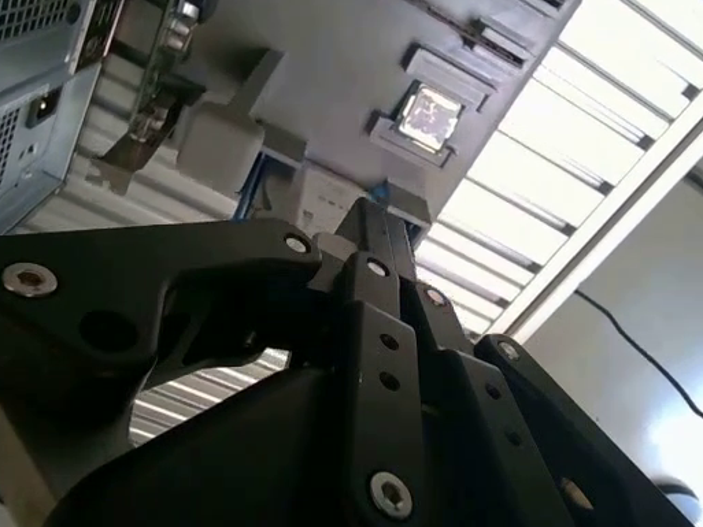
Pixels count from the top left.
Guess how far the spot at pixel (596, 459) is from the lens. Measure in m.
About 0.091 metres.
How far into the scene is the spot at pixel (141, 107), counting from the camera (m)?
About 0.272 metres.
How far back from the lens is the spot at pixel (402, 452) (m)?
About 0.069 metres.
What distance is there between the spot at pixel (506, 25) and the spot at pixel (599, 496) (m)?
About 0.292 metres.
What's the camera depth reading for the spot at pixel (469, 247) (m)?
About 0.411 metres.
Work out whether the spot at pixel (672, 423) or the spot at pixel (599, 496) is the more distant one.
The spot at pixel (672, 423).
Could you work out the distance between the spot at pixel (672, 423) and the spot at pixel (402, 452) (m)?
About 1.812 metres.
